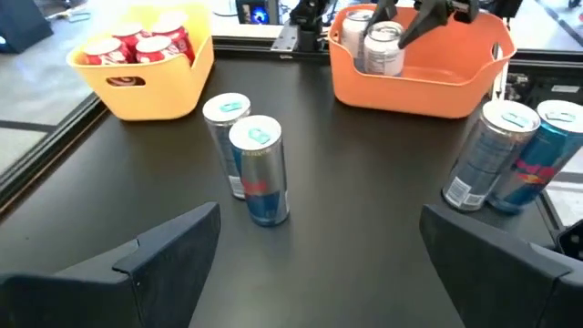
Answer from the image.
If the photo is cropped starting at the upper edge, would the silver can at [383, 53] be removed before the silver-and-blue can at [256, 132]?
yes
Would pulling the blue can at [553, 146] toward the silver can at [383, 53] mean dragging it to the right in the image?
no
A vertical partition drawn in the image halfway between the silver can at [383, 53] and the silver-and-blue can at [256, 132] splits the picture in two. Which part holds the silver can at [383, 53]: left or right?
right
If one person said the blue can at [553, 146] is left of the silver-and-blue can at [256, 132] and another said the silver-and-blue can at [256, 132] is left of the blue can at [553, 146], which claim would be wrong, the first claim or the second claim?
the first claim
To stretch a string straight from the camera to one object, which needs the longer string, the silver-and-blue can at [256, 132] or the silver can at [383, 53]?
the silver can
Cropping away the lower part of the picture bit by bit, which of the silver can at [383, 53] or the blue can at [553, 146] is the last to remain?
the silver can
